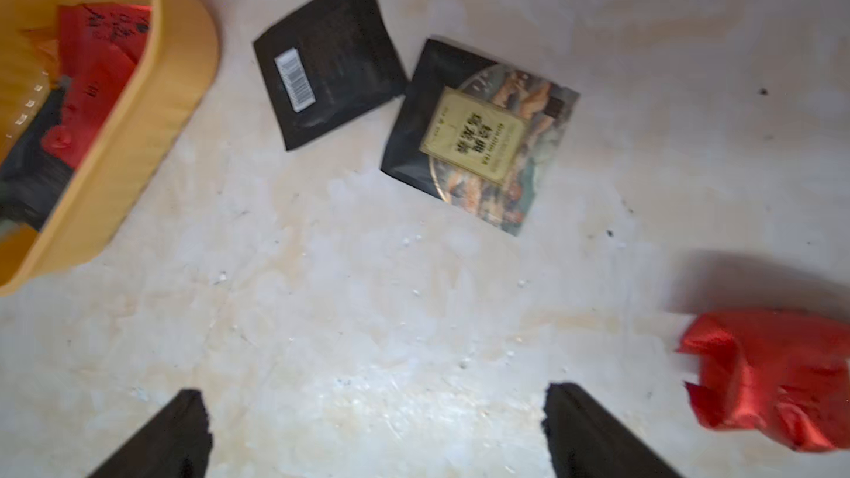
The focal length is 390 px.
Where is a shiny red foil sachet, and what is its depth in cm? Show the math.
Pixel: (774, 385)
Edge pixels: (762, 432), (792, 311)
Size in pixels = sqrt((792 - 762)**2 + (432 - 311)**2) = 125 px
True size ~ 4.9 cm
Distance = focal length * true size / size in pixels = 390 * 4.9 / 125 = 15.3 cm
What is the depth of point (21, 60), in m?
0.311
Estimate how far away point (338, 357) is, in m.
0.258
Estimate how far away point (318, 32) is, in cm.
25.7
